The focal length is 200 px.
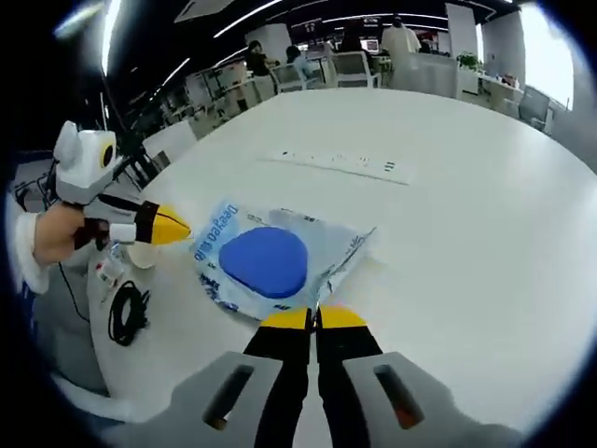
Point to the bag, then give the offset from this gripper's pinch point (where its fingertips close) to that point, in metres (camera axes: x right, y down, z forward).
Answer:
(266, 261), offset (-0.054, -0.011, 0.066)

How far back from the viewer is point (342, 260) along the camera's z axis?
0.176 m

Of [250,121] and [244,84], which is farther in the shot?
[244,84]

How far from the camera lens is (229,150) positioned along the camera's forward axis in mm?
467

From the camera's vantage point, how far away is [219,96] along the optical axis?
151.95 inches

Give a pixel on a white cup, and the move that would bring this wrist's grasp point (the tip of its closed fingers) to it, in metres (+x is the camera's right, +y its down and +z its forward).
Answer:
[145,254], offset (-0.307, 0.010, 0.133)

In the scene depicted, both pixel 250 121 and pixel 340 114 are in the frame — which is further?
pixel 250 121

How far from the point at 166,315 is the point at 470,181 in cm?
45.7

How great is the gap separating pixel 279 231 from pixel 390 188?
0.151 m

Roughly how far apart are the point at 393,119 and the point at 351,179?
0.259 metres

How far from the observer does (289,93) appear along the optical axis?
839 millimetres

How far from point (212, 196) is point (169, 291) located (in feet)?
0.614

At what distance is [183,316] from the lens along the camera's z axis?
176 mm

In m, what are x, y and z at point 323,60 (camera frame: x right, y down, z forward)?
(0.249, -2.693, 2.553)

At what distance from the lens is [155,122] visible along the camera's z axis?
10.804 ft

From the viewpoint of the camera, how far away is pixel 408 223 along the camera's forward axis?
198mm

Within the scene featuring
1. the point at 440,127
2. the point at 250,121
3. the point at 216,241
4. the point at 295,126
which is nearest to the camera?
the point at 216,241

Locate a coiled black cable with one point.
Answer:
(126, 312)

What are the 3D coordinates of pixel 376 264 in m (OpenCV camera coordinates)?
(0.064, 0.044, 0.176)

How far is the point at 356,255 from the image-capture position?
17.8 centimetres
